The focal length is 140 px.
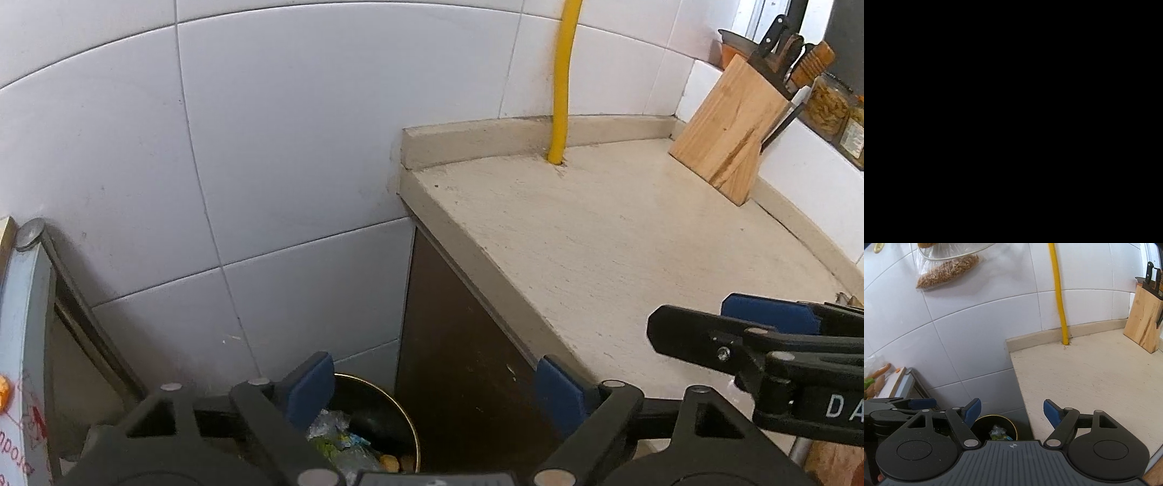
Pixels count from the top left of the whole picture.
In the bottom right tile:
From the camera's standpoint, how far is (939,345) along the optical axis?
408 millimetres

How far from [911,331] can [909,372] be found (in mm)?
146

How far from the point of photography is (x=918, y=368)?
0.439m

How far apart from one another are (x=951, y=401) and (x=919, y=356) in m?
0.243

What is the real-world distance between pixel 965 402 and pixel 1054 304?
0.510m

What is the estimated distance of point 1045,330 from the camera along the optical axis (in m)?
0.443

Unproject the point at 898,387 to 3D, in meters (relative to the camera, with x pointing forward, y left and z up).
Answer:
(0.351, 0.377, -0.059)

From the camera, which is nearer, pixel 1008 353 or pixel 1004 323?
pixel 1004 323

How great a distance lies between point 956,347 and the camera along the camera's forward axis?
427 millimetres

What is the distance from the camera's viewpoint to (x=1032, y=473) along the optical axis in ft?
0.131

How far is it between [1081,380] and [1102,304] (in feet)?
1.124

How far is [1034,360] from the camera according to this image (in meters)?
0.395

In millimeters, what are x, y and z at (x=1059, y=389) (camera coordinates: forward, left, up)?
(294, -102, -43)

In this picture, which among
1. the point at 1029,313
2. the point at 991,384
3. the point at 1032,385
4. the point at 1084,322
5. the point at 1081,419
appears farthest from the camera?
the point at 991,384

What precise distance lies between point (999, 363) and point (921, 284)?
0.363 meters

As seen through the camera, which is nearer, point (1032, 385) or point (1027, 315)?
point (1032, 385)

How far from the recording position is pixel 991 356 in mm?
469

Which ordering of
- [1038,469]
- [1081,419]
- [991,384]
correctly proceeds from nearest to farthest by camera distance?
[1038,469], [1081,419], [991,384]

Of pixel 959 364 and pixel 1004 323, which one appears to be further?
pixel 959 364

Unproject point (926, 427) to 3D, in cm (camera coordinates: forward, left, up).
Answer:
(6.2, 4.7, -3.2)

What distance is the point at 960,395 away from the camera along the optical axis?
0.549m

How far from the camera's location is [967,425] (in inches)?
2.81

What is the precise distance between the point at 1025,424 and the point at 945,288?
736 millimetres
